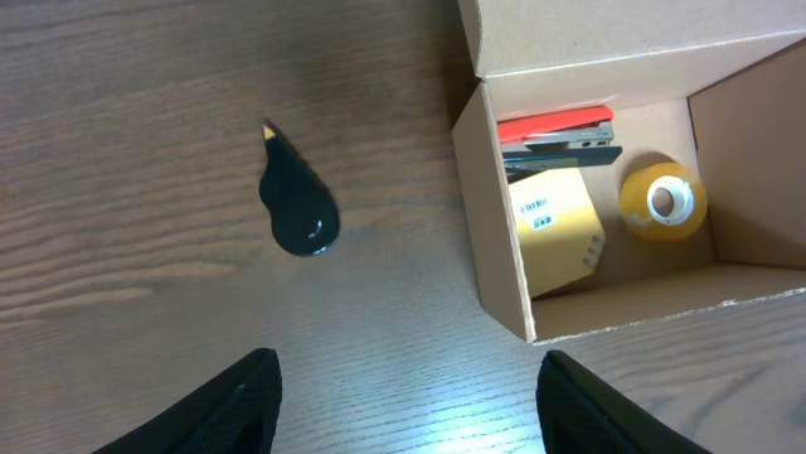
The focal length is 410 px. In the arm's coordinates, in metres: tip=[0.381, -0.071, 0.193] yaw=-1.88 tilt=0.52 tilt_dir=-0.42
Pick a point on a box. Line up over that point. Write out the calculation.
Box: pixel (650, 57)
Going straight down, the gripper lands at: (385, 291)
Offset right in the image ≈ 0.138 m
Offset up in the image ≈ 0.134 m
Image right, in the arm's axes = (cos(yaw), sin(yaw)) = (cos(-1.88), sin(-1.88)) = (-0.304, -0.953)
Image up, in the arm's axes = (-sin(yaw), cos(yaw)) = (0.953, -0.304)
Move = offset right × image right + offset up × image up = 0.138 × (-0.304, -0.953) + 0.134 × (0.953, -0.304) = (0.086, -0.172) m
Target = tip + move = (0.381, -0.071) + (0.086, -0.172) = (0.467, -0.243) m
Length of the move = √(0.086² + (-0.172)²) = 0.192 m
Lined up before moving (within 0.02 m)? 0.192 ≥ 0.02, so no
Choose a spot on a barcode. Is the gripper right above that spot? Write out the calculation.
Barcode: pixel (542, 202)
Going straight down, the gripper lands at: (385, 291)
Offset right in the image ≈ 0.109 m
Offset up in the image ≈ 0.065 m
Image right, in the arm's axes = (cos(yaw), sin(yaw)) = (cos(-1.88), sin(-1.88)) = (-0.304, -0.953)
Image up, in the arm's axes = (-sin(yaw), cos(yaw)) = (0.953, -0.304)
Move = offset right × image right + offset up × image up = 0.109 × (-0.304, -0.953) + 0.065 × (0.953, -0.304) = (0.029, -0.124) m
Target = tip + move = (0.381, -0.071) + (0.029, -0.124) = (0.410, -0.195) m
Length of the move = √(0.029² + (-0.124)²) = 0.127 m
Lined up (within 0.02 m)? 0.127 ≥ 0.02, so no
